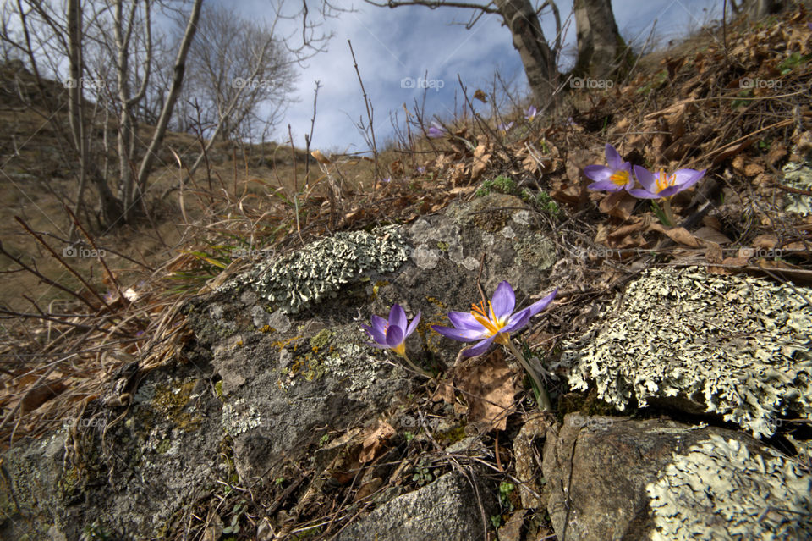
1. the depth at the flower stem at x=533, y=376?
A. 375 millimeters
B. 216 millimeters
B
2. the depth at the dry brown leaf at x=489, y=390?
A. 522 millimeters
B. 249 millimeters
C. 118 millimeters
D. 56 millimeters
B
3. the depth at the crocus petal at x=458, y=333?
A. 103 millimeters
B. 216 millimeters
B
